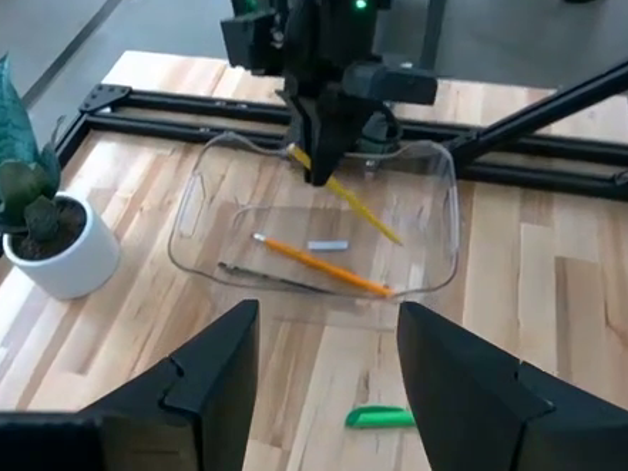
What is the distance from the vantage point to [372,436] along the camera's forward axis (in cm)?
41.0

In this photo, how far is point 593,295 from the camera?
0.476 metres

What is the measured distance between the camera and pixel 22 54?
2.439 meters

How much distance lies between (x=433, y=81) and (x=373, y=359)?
259 millimetres

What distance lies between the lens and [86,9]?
2.663 metres

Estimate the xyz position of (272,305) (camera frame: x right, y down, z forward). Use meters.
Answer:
(-0.045, 0.075, 0.492)

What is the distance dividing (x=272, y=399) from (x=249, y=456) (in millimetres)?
54

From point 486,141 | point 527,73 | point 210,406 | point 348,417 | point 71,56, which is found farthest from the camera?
point 71,56

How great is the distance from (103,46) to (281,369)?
252.9 centimetres

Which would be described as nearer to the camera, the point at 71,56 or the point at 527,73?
the point at 527,73

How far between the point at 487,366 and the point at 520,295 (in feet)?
1.475

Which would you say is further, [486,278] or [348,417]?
[486,278]

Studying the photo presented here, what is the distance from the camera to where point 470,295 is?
48.5 centimetres

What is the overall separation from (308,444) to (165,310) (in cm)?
20.8

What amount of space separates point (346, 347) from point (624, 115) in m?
0.480

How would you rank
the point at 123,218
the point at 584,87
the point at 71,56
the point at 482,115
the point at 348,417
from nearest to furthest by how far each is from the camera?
the point at 348,417 < the point at 584,87 < the point at 123,218 < the point at 482,115 < the point at 71,56

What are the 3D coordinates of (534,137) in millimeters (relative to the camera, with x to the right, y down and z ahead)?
(273, -122, 583)

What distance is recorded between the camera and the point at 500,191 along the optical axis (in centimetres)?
56.2

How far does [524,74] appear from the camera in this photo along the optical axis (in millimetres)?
2014

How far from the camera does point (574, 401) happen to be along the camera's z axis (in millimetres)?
63

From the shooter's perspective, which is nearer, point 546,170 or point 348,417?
point 348,417

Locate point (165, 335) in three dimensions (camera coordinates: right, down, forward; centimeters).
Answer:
(-15.7, 10.5, 47.8)

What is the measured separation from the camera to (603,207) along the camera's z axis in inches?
21.24
